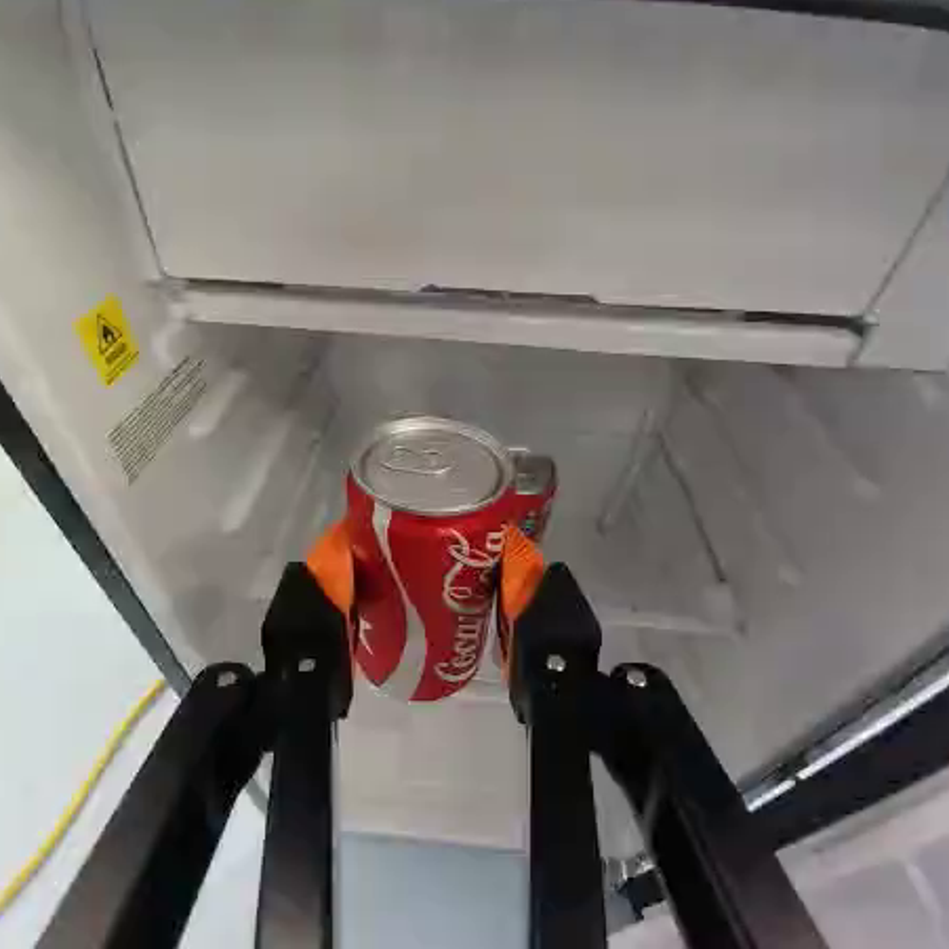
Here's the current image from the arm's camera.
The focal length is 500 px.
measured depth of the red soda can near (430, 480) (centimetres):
16.7
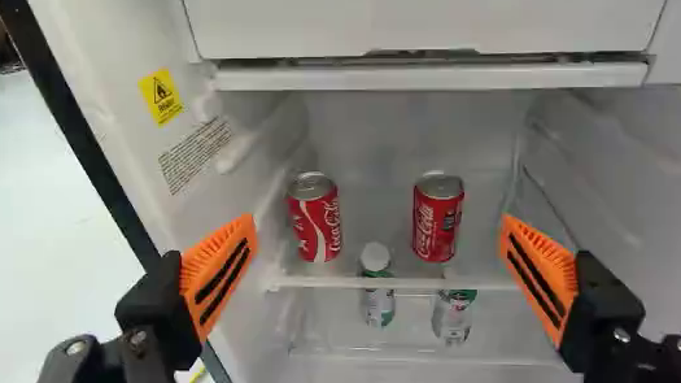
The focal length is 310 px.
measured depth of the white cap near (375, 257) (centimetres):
43.5
